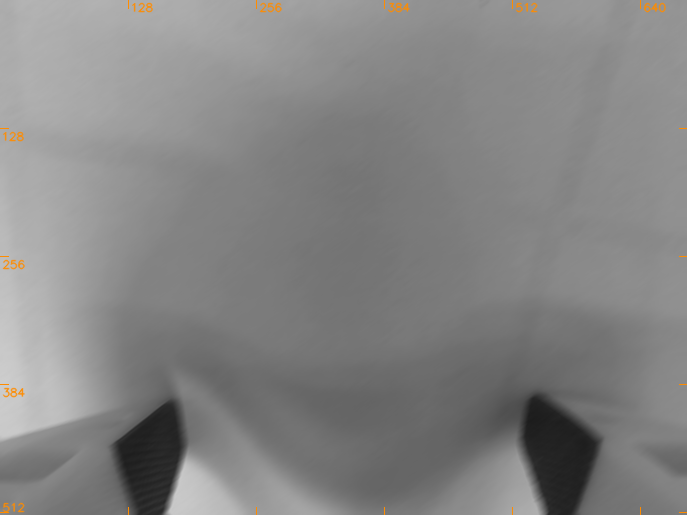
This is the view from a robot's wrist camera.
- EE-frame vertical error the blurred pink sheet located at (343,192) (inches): 2.0 up
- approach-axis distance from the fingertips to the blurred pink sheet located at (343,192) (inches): 0.2
